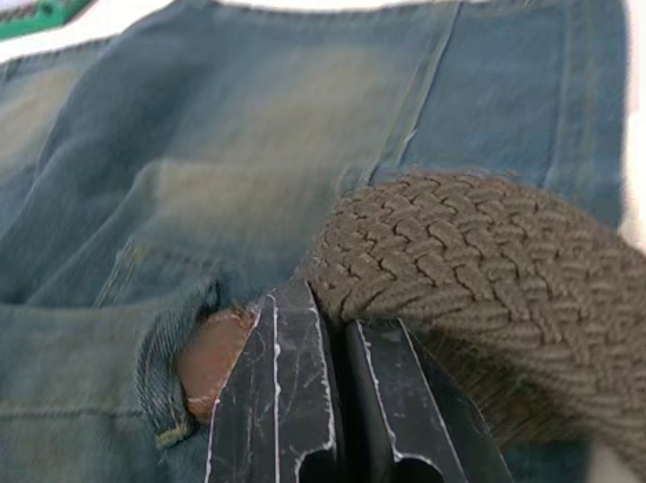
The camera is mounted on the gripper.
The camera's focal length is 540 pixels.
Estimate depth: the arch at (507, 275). Around 86 mm.
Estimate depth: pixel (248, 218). Around 204 mm.
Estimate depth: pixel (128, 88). Around 302 mm.
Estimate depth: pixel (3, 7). Around 522 mm.
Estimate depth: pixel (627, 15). Around 246 mm.
